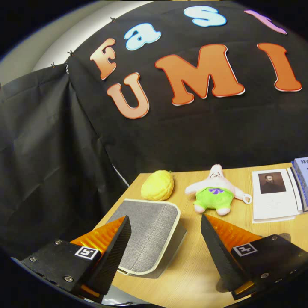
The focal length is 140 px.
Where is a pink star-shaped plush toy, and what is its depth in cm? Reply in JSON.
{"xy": [216, 190], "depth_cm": 46.3}
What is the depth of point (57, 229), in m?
0.66
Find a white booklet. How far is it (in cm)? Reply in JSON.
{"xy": [274, 195], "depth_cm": 39.6}
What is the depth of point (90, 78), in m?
0.77
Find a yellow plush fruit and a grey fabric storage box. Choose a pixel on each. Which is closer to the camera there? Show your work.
Yellow plush fruit: pixel (157, 185), depth ≈ 62.5 cm
Grey fabric storage box: pixel (149, 233), depth ≈ 32.2 cm
Depths: 32.2 < 62.5
Closer to the camera: grey fabric storage box
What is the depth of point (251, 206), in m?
0.45
